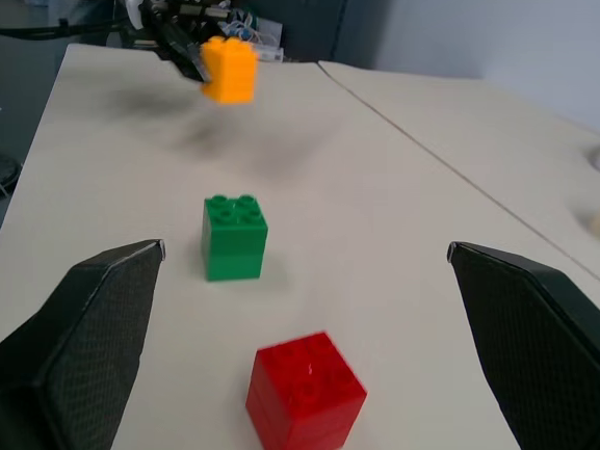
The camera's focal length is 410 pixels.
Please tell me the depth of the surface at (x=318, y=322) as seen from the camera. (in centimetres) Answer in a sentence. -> Relative to the camera, the surface at (x=318, y=322) sits at a depth of 22.3 cm.
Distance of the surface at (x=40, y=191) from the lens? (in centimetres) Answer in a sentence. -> Measured from the camera, the surface at (x=40, y=191) is 26.6 cm away.
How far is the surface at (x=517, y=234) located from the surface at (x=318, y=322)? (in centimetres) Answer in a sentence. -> The distance from the surface at (x=517, y=234) to the surface at (x=318, y=322) is 21.0 cm.
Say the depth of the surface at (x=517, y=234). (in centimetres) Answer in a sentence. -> The surface at (x=517, y=234) appears at a camera distance of 34.2 cm.
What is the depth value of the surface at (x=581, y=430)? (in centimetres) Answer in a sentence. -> The surface at (x=581, y=430) has a depth from the camera of 6.1 cm.
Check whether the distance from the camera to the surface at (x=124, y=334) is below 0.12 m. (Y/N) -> Y
